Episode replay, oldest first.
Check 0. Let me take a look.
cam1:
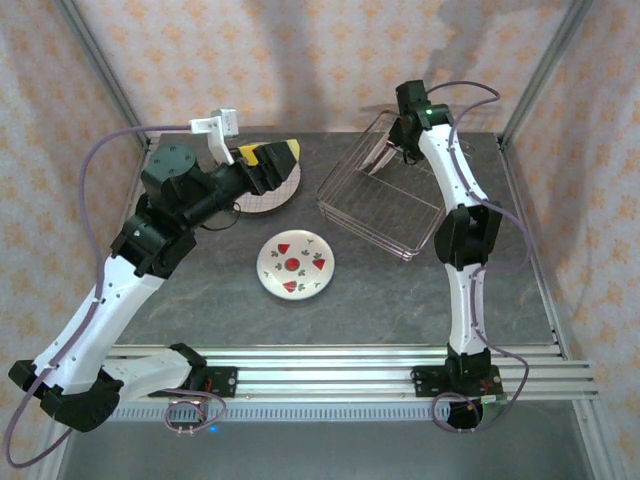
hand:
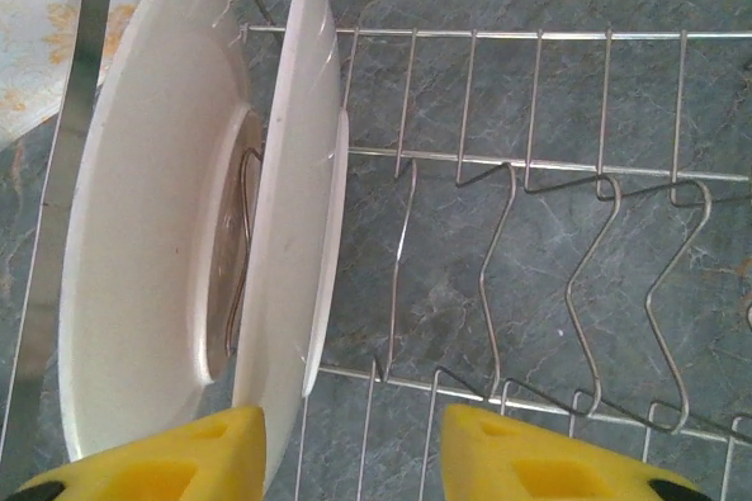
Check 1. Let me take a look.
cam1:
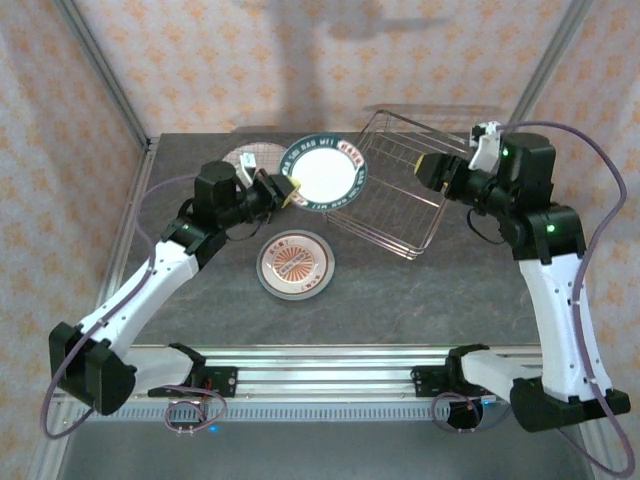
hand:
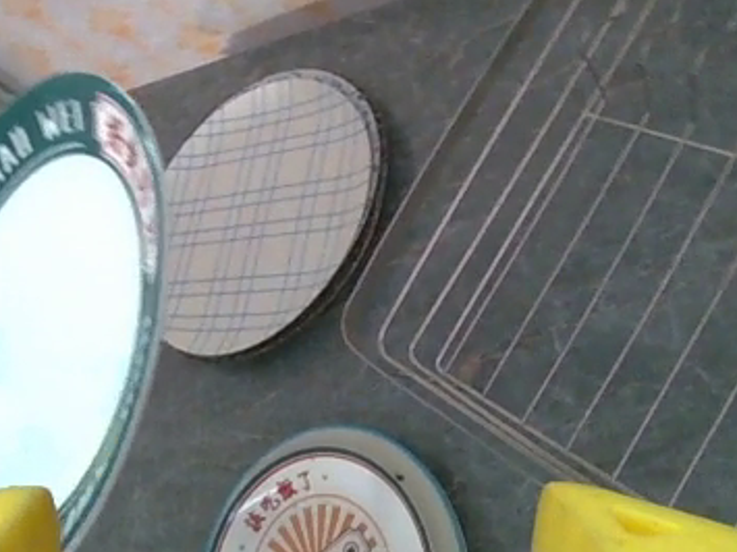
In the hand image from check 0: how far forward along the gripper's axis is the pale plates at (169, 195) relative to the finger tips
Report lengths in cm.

Estimated 5.1 centimeters.

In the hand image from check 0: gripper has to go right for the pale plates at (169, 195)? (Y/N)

N

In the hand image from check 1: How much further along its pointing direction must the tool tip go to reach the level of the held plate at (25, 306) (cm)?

It's 18.2 centimeters.

